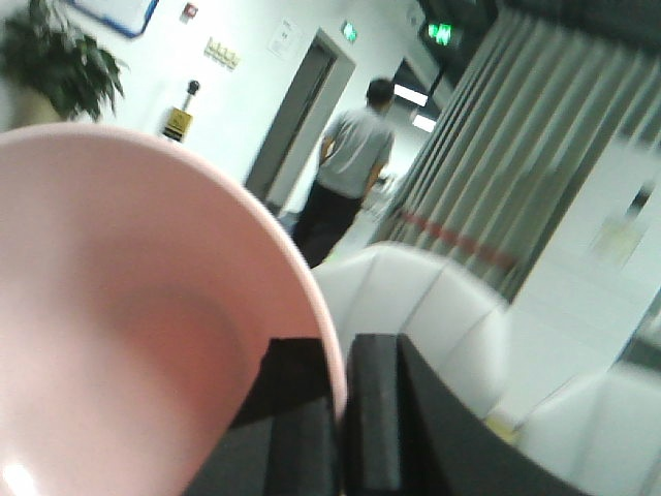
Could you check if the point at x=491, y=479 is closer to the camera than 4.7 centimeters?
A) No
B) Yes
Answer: A) No
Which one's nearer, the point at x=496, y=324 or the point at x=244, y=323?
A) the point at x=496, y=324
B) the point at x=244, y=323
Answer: B) the point at x=244, y=323
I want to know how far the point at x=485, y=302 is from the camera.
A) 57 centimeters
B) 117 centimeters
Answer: B) 117 centimeters
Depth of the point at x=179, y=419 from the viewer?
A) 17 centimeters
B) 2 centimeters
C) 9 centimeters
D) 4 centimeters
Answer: A) 17 centimeters
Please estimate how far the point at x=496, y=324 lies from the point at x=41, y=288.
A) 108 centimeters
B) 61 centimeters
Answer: A) 108 centimeters
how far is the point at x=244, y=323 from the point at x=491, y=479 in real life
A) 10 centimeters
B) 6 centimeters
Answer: A) 10 centimeters
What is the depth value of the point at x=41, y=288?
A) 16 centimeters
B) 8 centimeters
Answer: A) 16 centimeters
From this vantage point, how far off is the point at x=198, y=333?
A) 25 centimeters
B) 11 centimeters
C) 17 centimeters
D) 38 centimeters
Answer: C) 17 centimeters
